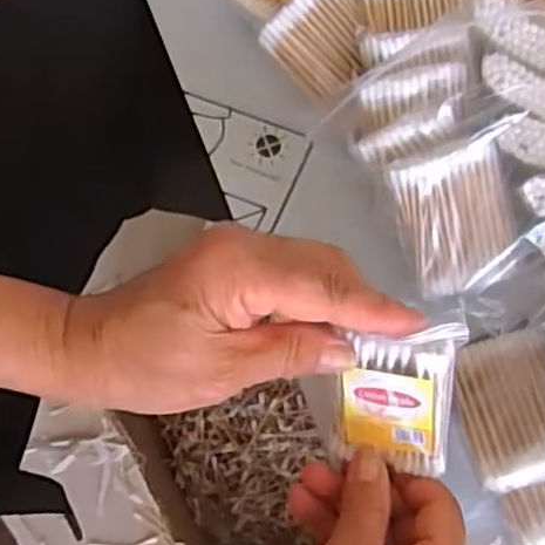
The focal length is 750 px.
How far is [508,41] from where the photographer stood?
351 mm

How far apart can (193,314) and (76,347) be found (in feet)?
0.152

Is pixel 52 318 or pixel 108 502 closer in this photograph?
pixel 52 318

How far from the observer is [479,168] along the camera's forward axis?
1.144 ft

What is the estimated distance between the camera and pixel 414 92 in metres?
0.369

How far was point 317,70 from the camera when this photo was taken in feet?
1.335

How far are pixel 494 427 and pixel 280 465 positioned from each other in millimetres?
447

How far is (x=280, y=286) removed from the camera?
11.10 inches

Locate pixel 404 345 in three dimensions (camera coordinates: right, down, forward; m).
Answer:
(0.054, 0.029, 0.297)

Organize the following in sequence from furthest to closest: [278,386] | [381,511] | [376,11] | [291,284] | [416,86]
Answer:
[278,386], [376,11], [416,86], [381,511], [291,284]

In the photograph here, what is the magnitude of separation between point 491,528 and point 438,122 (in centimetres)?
19.8

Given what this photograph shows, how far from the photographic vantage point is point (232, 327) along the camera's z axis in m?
0.285

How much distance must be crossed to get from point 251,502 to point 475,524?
0.432 m

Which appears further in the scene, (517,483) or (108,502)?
(108,502)

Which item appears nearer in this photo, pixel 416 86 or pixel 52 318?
pixel 52 318

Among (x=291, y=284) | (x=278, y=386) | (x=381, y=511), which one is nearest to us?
(x=291, y=284)

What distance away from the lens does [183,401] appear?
0.293 m

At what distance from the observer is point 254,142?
43.7cm

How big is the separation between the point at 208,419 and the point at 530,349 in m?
0.492

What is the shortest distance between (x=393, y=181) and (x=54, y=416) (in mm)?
624

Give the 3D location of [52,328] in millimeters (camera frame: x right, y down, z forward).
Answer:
(-81, 21, 290)

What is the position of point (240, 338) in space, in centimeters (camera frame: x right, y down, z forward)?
(-1.2, 2.5, 28.7)

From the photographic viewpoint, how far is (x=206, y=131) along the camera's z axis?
445mm
